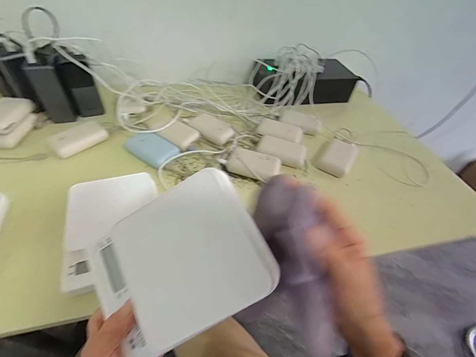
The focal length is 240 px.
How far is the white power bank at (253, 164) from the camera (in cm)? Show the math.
Opposite edges: (227, 158), (279, 172)
True span ≈ 10.9 cm
Span in the image = √((279 − 227)² + (172 − 158)²) = 54 px
Depth = focal length × true span ÷ span in the image = 240 × 10.9 ÷ 54 = 48.4 cm
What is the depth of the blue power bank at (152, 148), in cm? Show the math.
Opposite edges: (124, 145), (180, 151)
True span ≈ 11.4 cm
Span in the image = √((180 − 124)² + (151 − 145)²) = 56 px
Depth = focal length × true span ÷ span in the image = 240 × 11.4 ÷ 56 = 48.9 cm
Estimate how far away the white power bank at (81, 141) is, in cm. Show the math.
Opposite edges: (52, 149), (104, 128)
True span ≈ 11.8 cm
Span in the image = √((104 − 52)² + (149 − 128)²) = 56 px
Depth = focal length × true span ÷ span in the image = 240 × 11.8 ÷ 56 = 50.6 cm
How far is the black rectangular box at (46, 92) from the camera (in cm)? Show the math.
Opposite edges: (35, 63), (65, 122)
True span ≈ 14.0 cm
Span in the image = √((65 − 35)² + (122 − 63)²) = 66 px
Depth = focal length × true span ÷ span in the image = 240 × 14.0 ÷ 66 = 50.9 cm
